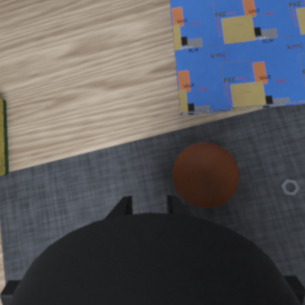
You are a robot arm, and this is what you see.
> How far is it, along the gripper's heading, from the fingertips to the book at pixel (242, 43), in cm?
approx. 20.8 centimetres
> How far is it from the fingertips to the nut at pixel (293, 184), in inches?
approx. 8.3 inches
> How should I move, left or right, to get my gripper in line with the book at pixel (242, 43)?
right
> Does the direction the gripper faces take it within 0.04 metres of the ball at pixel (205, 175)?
no
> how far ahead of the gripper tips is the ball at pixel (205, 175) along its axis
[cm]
approx. 8.7 centimetres
